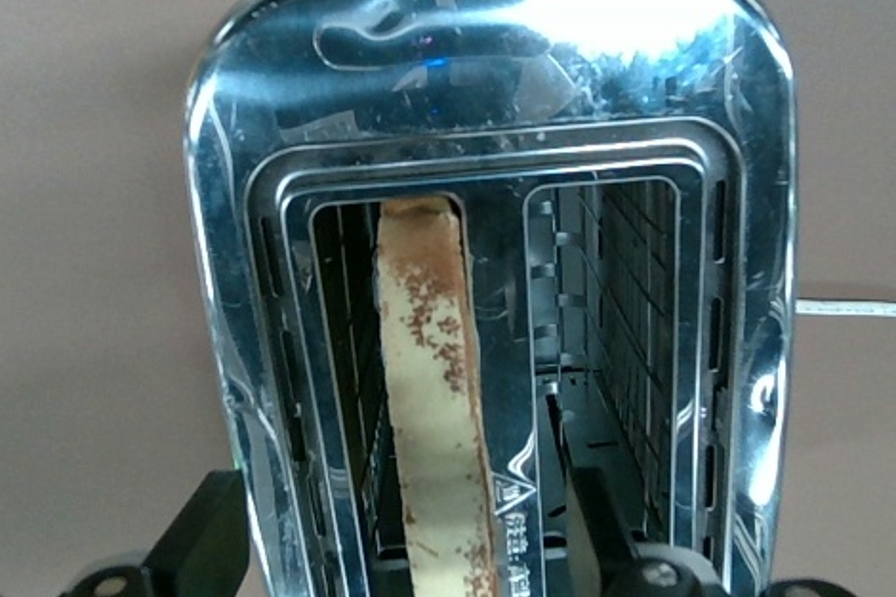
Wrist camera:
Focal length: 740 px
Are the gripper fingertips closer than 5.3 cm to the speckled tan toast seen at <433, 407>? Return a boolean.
true

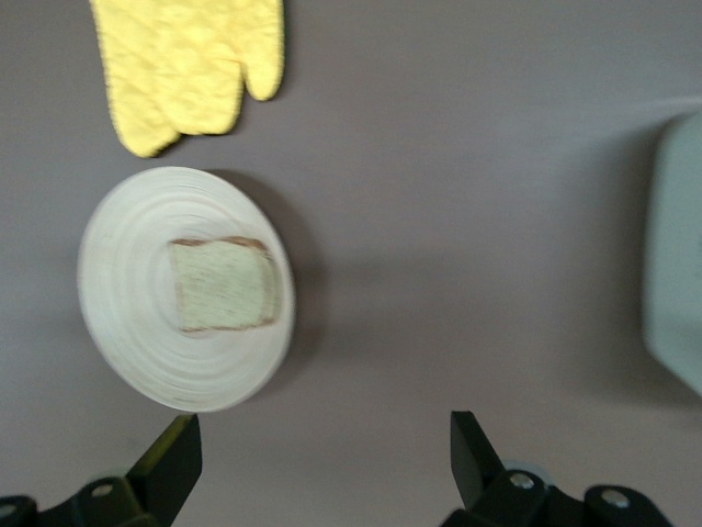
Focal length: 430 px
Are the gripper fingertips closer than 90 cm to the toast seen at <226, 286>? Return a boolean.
true

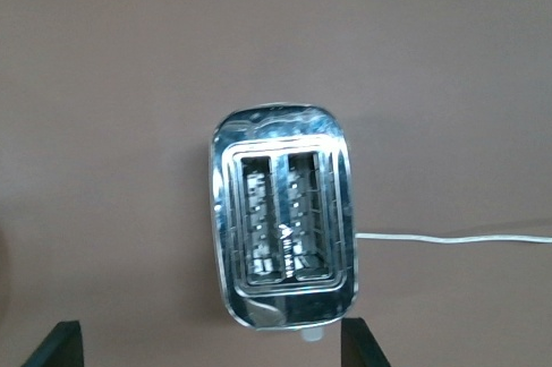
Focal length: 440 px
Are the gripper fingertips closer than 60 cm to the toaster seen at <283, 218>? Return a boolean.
true

